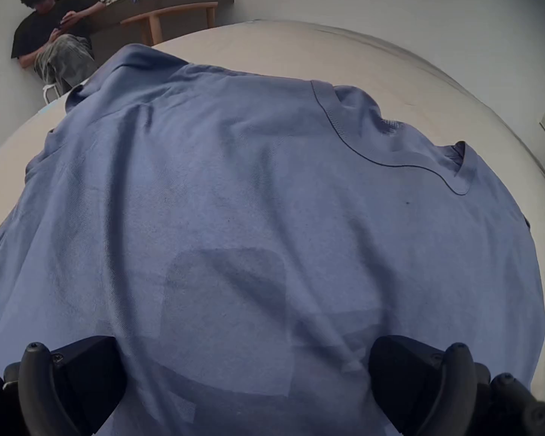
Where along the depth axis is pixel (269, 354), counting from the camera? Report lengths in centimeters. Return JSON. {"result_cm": 7.5}
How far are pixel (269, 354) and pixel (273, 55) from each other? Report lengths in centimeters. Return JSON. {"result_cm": 34.1}
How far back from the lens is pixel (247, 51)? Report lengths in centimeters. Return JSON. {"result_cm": 26.1}
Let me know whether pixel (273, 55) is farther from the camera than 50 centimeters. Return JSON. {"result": false}
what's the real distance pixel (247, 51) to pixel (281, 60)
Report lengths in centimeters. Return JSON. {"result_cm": 6.2}
